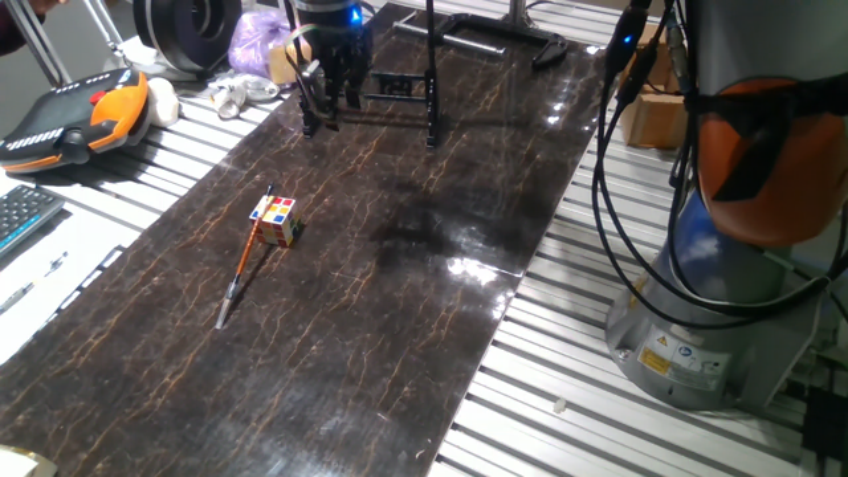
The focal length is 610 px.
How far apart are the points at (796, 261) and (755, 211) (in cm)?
5.9
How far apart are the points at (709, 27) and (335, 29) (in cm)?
40.6
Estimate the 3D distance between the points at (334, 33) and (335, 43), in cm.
1.2
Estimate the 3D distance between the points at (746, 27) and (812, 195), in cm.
13.7
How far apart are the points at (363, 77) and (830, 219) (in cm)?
56.6
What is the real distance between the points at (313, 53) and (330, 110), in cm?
7.6
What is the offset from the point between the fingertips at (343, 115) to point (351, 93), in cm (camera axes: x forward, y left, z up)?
1.1, -1.0, 3.3
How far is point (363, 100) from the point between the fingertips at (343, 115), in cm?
3.7
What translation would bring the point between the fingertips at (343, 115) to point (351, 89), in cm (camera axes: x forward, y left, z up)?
0.6, -1.0, 3.8
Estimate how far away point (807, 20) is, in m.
0.426
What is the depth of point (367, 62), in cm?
82.1
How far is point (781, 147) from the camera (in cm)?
45.9
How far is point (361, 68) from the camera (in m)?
0.800
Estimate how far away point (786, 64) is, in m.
0.441
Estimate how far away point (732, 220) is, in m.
0.502
